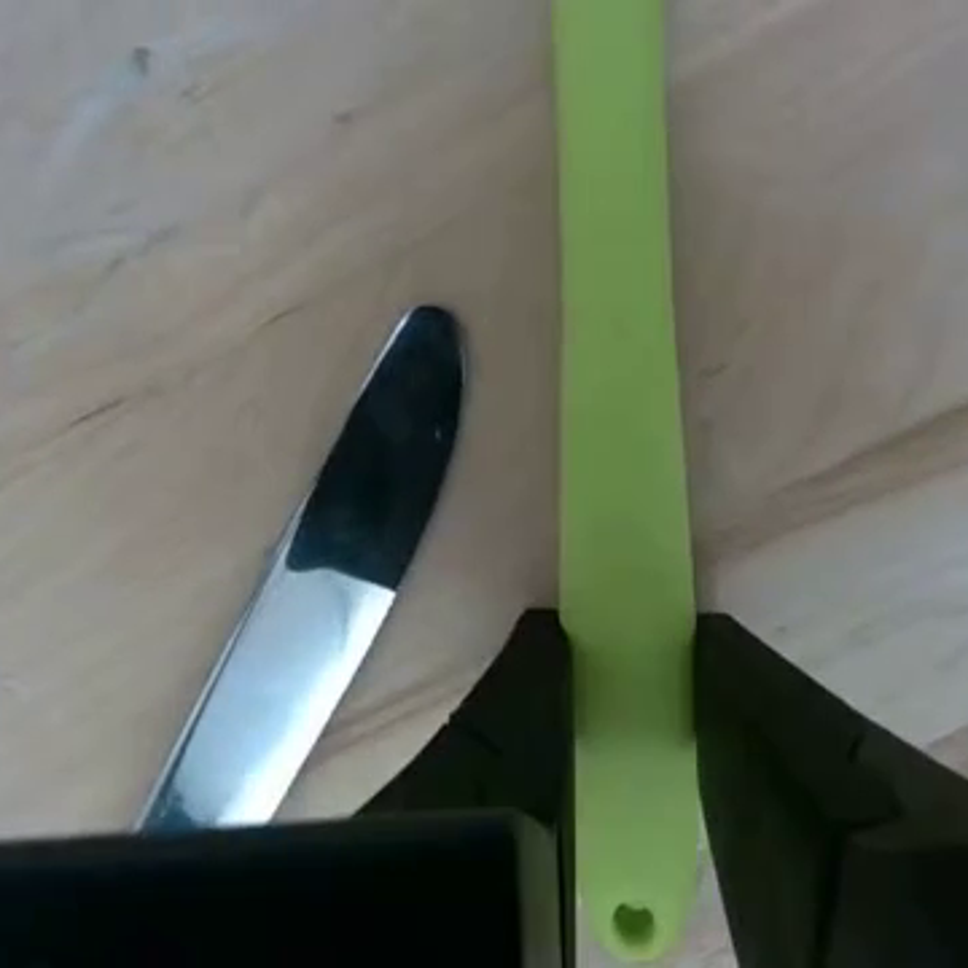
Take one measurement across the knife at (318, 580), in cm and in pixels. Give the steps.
True size: about 1.1 cm
Endpoints: (275, 557), (386, 616)
Size in pixels = sqrt((386 - 275)^2 + (616 - 557)^2) = 126 px
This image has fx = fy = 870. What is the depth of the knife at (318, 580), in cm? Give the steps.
Depth = focal length * true size / size in pixels = 870 * 1.1 / 126 = 7.6 cm
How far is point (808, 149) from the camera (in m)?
0.064
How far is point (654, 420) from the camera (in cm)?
7.1
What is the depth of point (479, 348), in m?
0.068
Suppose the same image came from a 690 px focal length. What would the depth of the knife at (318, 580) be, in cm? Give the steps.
Depth = focal length * true size / size in pixels = 690 * 1.1 / 126 = 6.0 cm
